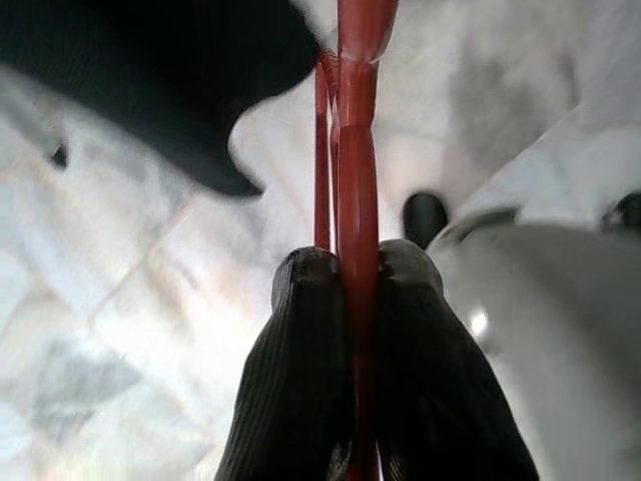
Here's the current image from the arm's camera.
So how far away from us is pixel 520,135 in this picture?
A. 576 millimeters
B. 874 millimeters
A

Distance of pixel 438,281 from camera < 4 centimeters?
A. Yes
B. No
B

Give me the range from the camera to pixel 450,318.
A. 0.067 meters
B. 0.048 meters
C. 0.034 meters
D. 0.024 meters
A

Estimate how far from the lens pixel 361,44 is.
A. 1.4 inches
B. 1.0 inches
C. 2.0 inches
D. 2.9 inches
D

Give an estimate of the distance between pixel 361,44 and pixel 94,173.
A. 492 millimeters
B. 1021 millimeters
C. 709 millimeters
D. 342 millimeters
C

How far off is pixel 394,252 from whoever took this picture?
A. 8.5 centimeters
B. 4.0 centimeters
A

